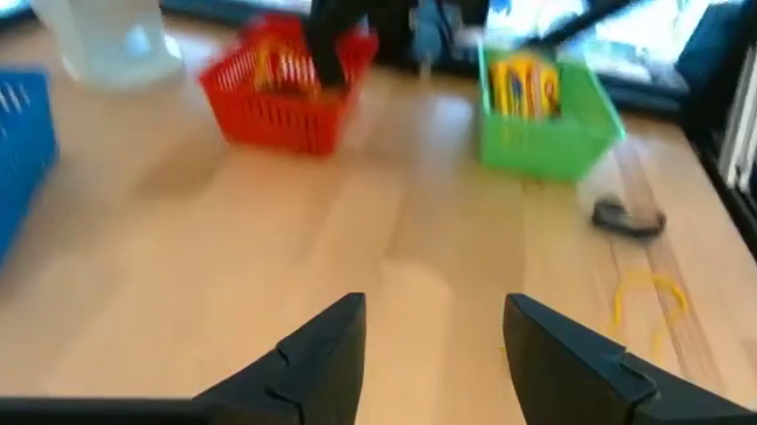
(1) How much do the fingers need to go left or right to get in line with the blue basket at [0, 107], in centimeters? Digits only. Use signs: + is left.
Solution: 28.0
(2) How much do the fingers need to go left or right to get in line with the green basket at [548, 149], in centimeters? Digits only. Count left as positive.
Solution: -11.6
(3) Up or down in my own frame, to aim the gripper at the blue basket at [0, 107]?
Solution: up
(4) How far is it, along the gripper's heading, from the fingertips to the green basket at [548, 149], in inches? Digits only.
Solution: 10.6
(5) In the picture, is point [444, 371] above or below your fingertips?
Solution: below
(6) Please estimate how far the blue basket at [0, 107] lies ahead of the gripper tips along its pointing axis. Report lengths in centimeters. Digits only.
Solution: 21.6
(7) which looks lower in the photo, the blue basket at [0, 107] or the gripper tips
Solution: the gripper tips
